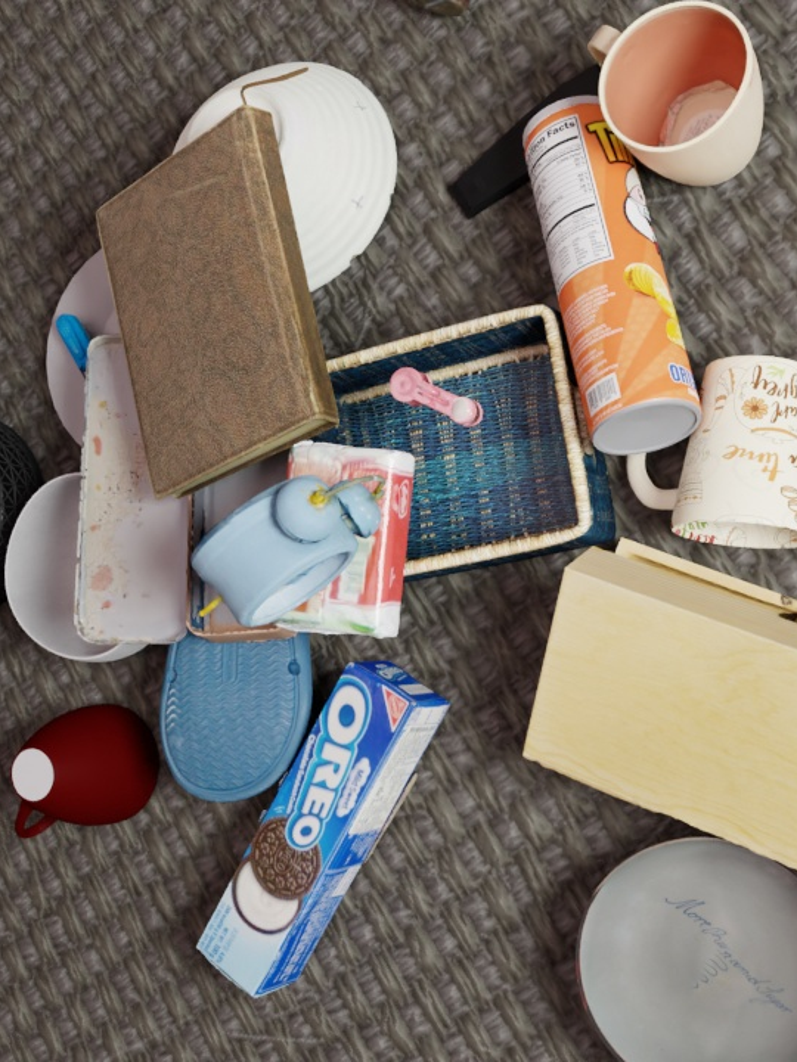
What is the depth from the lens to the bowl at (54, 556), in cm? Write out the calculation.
Edges: (48, 480), (116, 660)
Real span parallel to the image plane ≈ 13.7 cm
Apparent span = √((116 − 48)² + (660 − 480)²) = 192 px
Focal length ≈ 1350 px
Depth = focal length × real span / apparent span = 1350 × 13.7 / 192 = 96.3 cm
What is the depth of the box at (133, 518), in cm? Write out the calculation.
Edges: (117, 336), (104, 644)
Real span parallel to the image plane ≈ 20.4 cm
Apparent span = √((117 − 104)² + (644 − 336)²) = 308 px
Depth = focal length × real span / apparent span = 1350 × 20.4 / 308 = 89.4 cm
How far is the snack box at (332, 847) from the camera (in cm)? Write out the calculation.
Edges: (406, 673), (236, 986)
Real span parallel to the image plane ≈ 23.2 cm
Apparent span = √((406 − 236)² + (986 − 673)²) = 356 px
Depth = focal length × real span / apparent span = 1350 × 23.2 / 356 = 88.0 cm
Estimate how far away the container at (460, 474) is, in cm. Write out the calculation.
Edges: (320, 437), (567, 371)
Real span parallel to the image plane ≈ 16.1 cm
Apparent span = √((567 − 320)² + (437 − 371)²) = 256 px
Depth = focal length × real span / apparent span = 1350 × 16.1 / 256 = 84.9 cm
